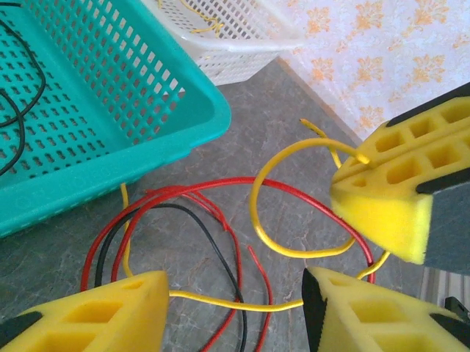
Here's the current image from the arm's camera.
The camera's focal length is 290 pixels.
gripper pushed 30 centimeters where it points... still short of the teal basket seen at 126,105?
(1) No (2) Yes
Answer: 1
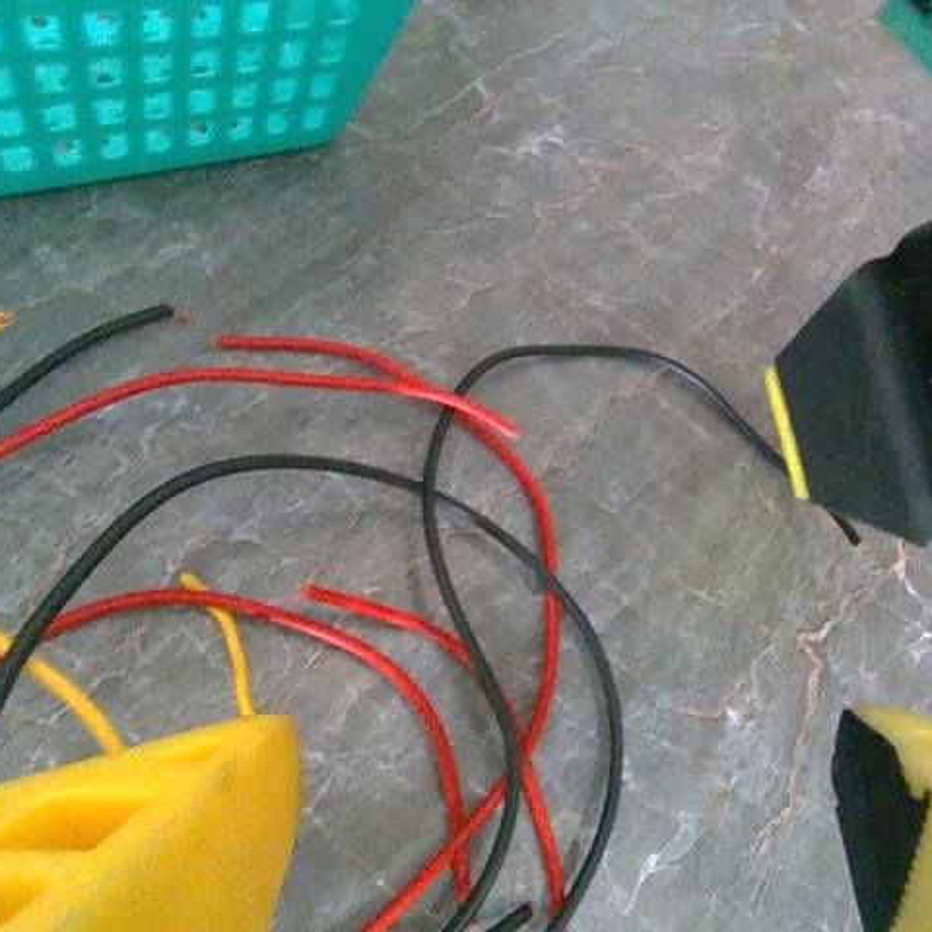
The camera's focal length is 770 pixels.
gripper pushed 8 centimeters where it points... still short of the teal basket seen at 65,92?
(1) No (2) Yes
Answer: 2
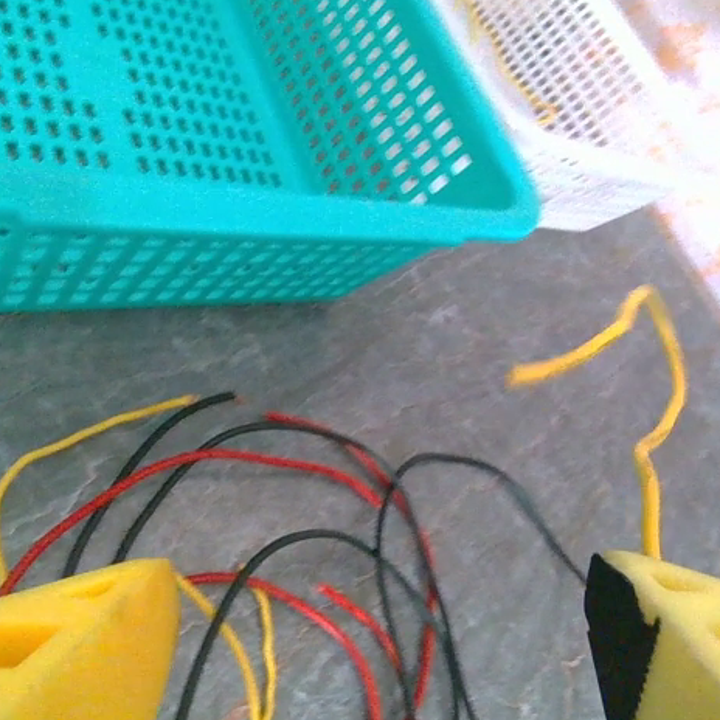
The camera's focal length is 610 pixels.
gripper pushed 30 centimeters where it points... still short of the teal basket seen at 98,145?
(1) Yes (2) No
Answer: 2
